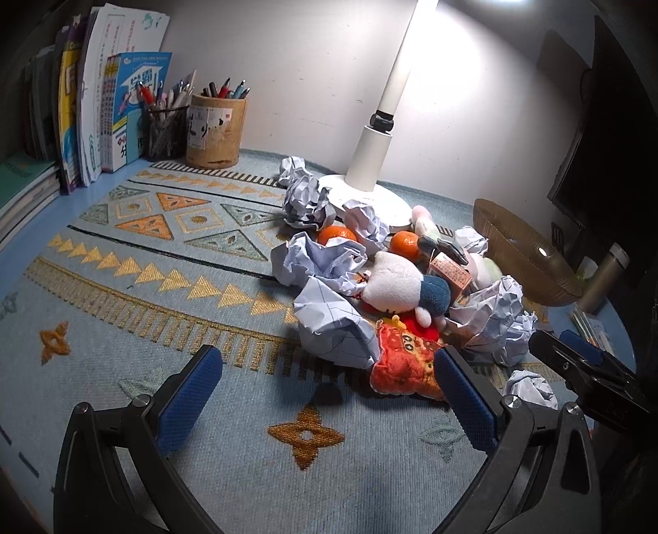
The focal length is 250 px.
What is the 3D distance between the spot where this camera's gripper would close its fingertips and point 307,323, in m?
0.013

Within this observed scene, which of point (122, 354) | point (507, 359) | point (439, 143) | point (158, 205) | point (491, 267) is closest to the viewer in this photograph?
point (122, 354)

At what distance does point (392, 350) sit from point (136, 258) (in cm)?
23.0

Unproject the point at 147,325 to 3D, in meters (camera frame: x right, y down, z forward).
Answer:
(-0.129, 0.037, 0.147)

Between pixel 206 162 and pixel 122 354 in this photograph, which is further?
pixel 206 162

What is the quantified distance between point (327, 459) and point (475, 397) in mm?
97

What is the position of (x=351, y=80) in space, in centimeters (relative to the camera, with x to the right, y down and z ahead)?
(4.2, -32.5, 33.2)

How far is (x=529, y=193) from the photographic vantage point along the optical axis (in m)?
0.422

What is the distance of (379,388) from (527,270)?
27.1cm

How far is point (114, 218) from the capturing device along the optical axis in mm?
214

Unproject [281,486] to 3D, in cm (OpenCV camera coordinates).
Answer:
(-2.5, 11.6, 9.9)

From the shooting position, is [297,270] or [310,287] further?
[297,270]

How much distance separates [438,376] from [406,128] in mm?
426

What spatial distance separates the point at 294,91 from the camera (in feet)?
1.142

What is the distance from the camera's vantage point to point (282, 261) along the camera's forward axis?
0.622 feet

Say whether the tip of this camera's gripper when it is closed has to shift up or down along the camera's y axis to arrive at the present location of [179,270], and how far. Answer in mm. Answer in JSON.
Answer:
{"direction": "up", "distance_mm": 38}

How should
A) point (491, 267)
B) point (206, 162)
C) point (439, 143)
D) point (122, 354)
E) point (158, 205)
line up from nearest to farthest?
1. point (122, 354)
2. point (158, 205)
3. point (491, 267)
4. point (206, 162)
5. point (439, 143)

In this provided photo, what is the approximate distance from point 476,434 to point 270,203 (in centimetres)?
31.6

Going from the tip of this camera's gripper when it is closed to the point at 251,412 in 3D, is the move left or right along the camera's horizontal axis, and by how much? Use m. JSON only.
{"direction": "left", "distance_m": 0.044}

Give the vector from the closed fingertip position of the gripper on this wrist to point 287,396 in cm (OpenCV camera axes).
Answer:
(-2.4, 4.2, 1.3)

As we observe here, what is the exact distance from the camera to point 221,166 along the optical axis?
359 millimetres

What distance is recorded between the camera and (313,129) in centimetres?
39.4

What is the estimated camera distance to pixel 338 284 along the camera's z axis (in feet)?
0.589

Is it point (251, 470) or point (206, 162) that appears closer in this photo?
point (251, 470)

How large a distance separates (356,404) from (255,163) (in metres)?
0.409

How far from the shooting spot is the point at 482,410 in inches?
2.45

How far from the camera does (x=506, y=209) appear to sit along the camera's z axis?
456 mm
